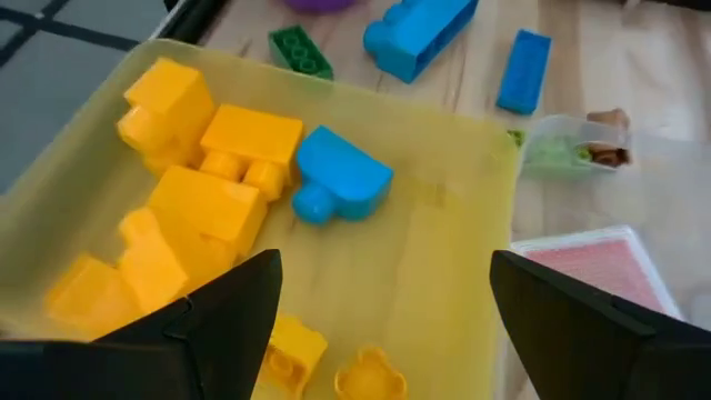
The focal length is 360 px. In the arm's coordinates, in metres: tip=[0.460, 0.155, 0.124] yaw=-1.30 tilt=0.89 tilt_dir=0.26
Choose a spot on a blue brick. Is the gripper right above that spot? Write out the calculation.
Blue brick: pixel (522, 82)
Going straight down, the gripper lands at: (373, 343)
Error right in the image: about 0.135 m
Error up in the image: about 0.214 m
Image right, in the arm's axes = (cos(yaw), sin(yaw)) = (cos(-1.30), sin(-1.30)) = (0.267, -0.964)
Image up, in the arm's axes = (-sin(yaw), cos(yaw)) = (0.964, 0.267)
Move = error right * image right + error up * image up = 0.135 * (0.267, -0.964) + 0.214 * (0.964, 0.267) = (0.242, -0.073) m
New position = tip + move = (0.460, 0.155) + (0.242, -0.073) = (0.702, 0.082) m
Distance to move = sqrt(0.242^2 + (-0.073)^2) = 0.253 m
Lined up (within 0.02 m)? 0.253 >= 0.02, so no
